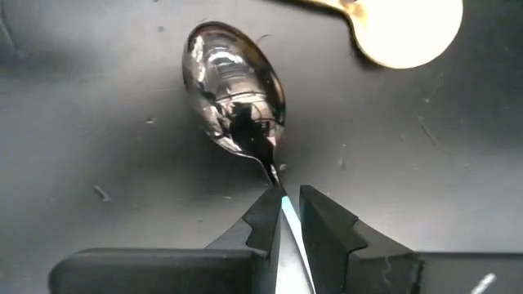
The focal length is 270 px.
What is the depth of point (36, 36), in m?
0.091
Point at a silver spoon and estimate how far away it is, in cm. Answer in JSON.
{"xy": [231, 81], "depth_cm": 9.8}
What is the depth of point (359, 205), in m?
0.133
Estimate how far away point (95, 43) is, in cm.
9.5
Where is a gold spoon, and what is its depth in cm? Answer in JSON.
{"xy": [405, 29], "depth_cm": 11.2}
